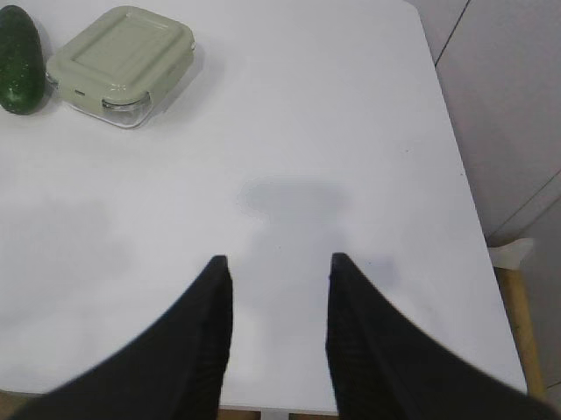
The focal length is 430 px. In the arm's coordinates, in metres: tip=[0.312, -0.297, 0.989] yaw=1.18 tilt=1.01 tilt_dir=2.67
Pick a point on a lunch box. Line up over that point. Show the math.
Lunch box: at (121, 63)
Going straight down, the gripper lands at: (231, 399)
Error right in the image ≈ -0.118 m
Error up in the image ≈ 0.280 m
Image right, in the arm's axes = (cos(yaw), sin(yaw)) = (cos(1.18), sin(1.18)) = (0.381, 0.925)
Image up, in the arm's axes = (-sin(yaw), cos(yaw)) = (-0.925, 0.381)
Move = error right × image right + error up × image up = -0.118 × (0.381, 0.925) + 0.280 × (-0.925, 0.381) = (-0.304, -0.002) m
Goal = tip + move = (0.312, -0.297) + (-0.304, -0.002) = (0.008, -0.299) m
Distance to move = √((-0.304)² + (-0.002)²) = 0.304 m
Lined up to begin with (within 0.02 m)? 0.304 ≥ 0.02, so no
